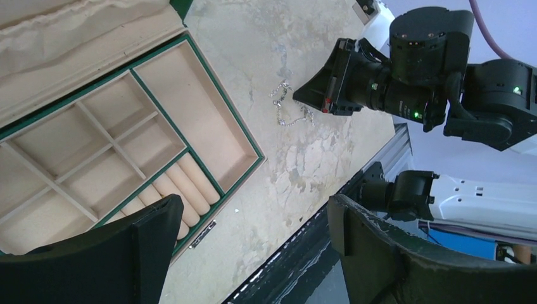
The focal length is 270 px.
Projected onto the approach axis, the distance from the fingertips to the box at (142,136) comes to 9.4 cm.
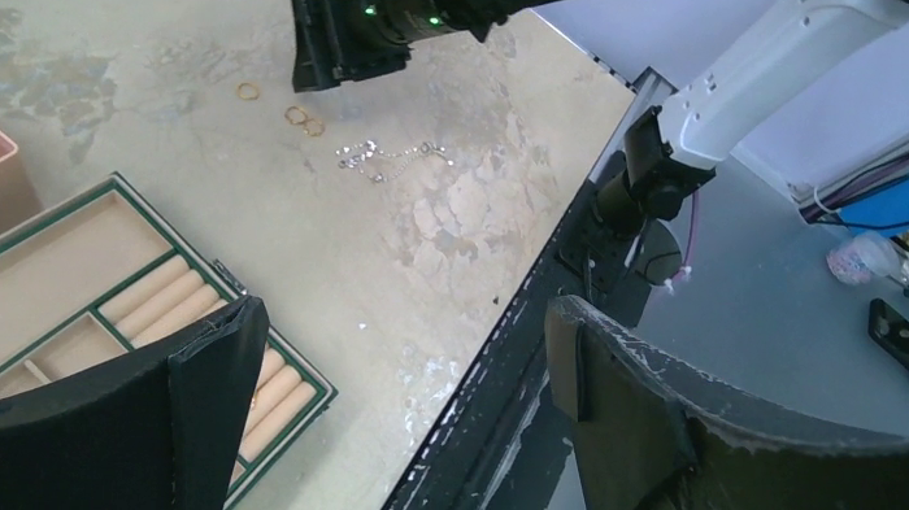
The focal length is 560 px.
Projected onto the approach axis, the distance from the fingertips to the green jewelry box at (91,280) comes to 14.0 cm.
